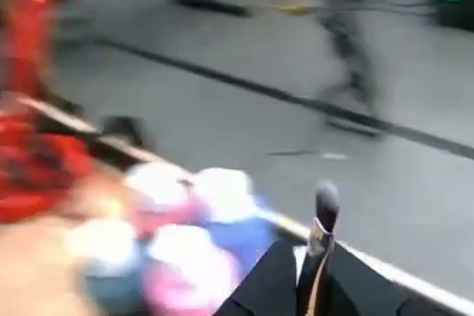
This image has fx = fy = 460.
The estimated width of the white cap @ column 222, row 185 is 3.3 cm.
